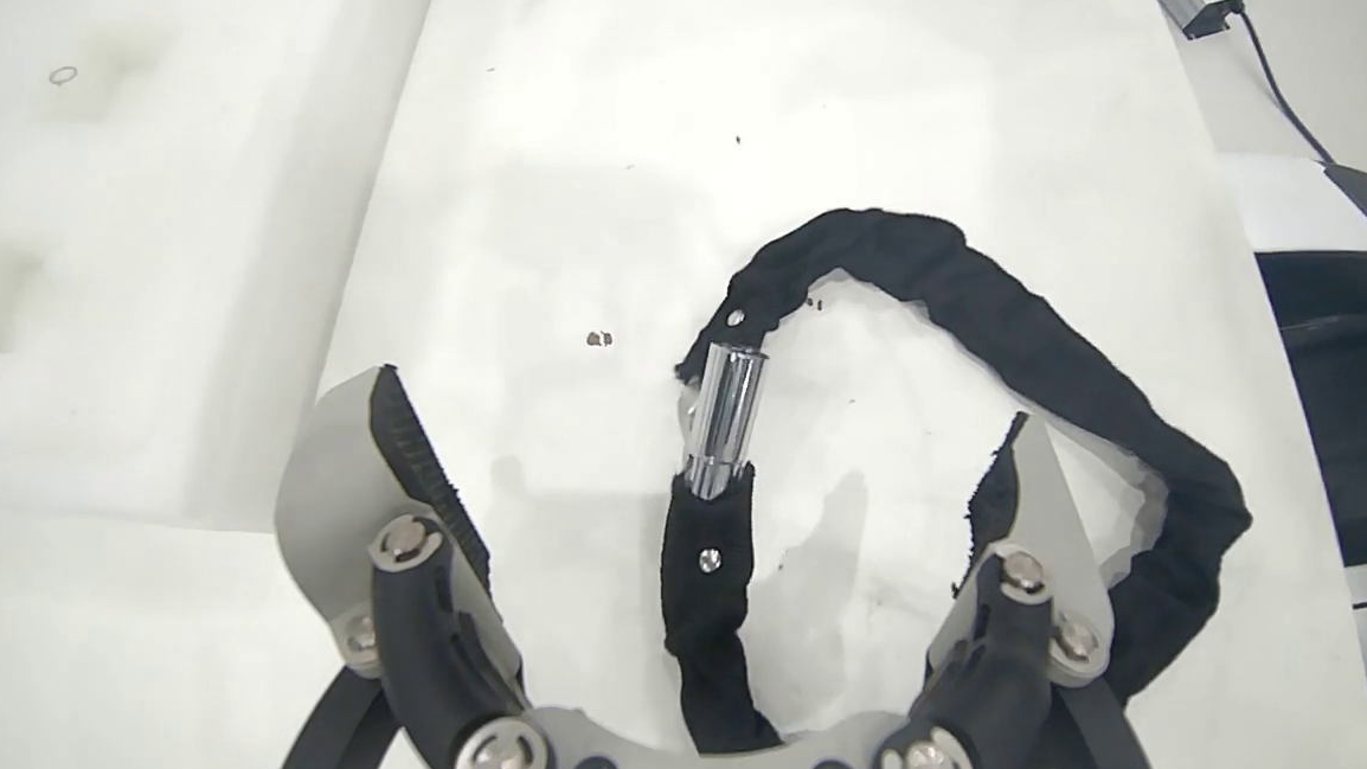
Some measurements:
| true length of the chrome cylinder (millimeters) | 46 |
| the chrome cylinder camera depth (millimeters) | 167 |
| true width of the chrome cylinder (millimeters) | 18 |
